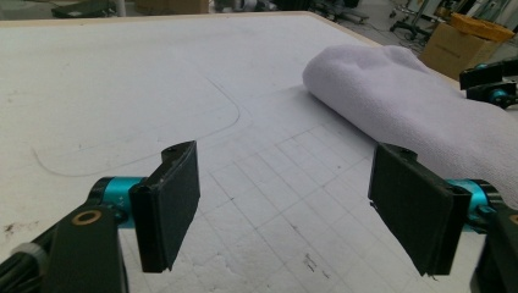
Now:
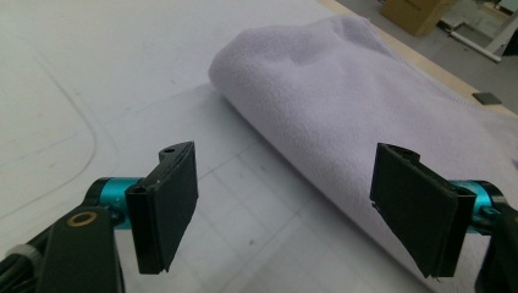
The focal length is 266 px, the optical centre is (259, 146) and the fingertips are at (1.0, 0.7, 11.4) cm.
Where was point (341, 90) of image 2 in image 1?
[392, 85]
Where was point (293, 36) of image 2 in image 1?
[359, 51]
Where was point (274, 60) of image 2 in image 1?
[347, 63]
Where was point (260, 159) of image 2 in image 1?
[338, 128]
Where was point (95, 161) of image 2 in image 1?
[241, 118]
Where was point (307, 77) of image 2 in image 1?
[369, 75]
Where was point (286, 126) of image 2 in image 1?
[359, 98]
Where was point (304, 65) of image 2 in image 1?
[365, 69]
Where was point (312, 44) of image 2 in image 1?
[370, 58]
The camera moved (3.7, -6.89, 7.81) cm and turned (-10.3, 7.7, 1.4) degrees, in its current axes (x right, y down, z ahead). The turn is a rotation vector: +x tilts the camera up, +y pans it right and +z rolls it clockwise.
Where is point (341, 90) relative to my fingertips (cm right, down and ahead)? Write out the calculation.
Same point in image 1: (392, 85)
Lens distortion: small
Without the rotation = (392, 85) rotated by (10.3, -7.7, -1.4) degrees = (354, 34)
Parallax in y = 34 - 90 = -56 px
Pixels from centre = 34 - 146 = -112 px
Depth = (focal length * move down - pixels from centre * move ahead) / parallax = (266 * (-6.89) - (-112) * 7.81) / (-56) = (-1832.74 - (-874.72)) / (-56) = -958.02 / (-56) = 17.1 cm
Right of the camera = (x - centre x) * depth / focal length = (341 - 259) * 17.1 / 266 = 5.3 cm
Down from the camera = (y - centre y) * depth / focal length = (90 - 146) * 17.1 / 266 = -3.6 cm
Offset = (right, down, depth) - fingertips = (5.3, -3.6, 17.1) - (1.0, 0.7, 11.4) = (4.3, -4.3, 5.7) cm
Between the fingers? no
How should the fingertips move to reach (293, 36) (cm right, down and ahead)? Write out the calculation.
Same point in image 1: (359, 51)
Lens distortion: small
Without the rotation = (359, 51) rotated by (10.3, -7.7, -1.4) degrees = (323, -4)
Parallax in y = -4 - 36 = -40 px
Pixels from centre = -4 - 146 = -150 px
Depth = (focal length * move down - pixels from centre * move ahead) / parallax = (266 * (-6.89) - (-150) * 7.81) / (-40) = (-1832.74 - (-1171.5)) / (-40) = -661.24 / (-40) = 16.5 cm
Right of the camera = (x - centre x) * depth / focal length = (293 - 259) * 16.5 / 266 = 2.1 cm
Down from the camera = (y - centre y) * depth / focal length = (36 - 146) * 16.5 / 266 = -6.8 cm
Offset = (right, down, depth) - fingertips = (2.1, -6.8, 16.5) - (1.0, 0.7, 11.4) = (1.1, -7.5, 5.1) cm
Between the fingers? no
